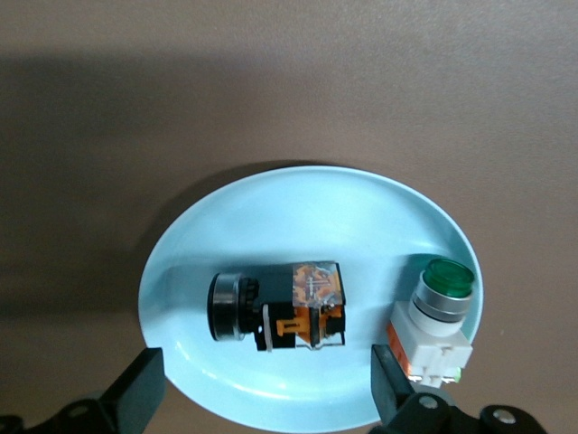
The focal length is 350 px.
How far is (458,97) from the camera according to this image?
15.6 cm

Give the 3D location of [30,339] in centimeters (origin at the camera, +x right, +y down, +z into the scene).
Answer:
(-16.3, 7.4, 21.6)

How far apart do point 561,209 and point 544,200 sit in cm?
1.2

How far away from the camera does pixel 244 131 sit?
161mm

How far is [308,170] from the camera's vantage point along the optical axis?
0.156 meters

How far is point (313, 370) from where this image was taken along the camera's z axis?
8.95 inches

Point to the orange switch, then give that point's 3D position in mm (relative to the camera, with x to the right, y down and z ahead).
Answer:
[279,305], at (-6, 39, 163)

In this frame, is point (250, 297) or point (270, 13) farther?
point (250, 297)

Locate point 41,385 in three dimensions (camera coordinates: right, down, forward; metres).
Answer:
(-0.169, 0.112, 0.235)

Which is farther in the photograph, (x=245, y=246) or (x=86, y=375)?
(x=86, y=375)

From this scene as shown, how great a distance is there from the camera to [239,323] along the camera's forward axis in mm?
169

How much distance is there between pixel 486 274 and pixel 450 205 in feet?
0.176

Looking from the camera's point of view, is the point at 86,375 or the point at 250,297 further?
the point at 86,375

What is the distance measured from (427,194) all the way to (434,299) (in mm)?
53

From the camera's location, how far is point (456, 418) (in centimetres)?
10.1

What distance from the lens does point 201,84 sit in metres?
0.152

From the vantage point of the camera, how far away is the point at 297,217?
17.7 cm

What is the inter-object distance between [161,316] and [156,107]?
0.370 ft
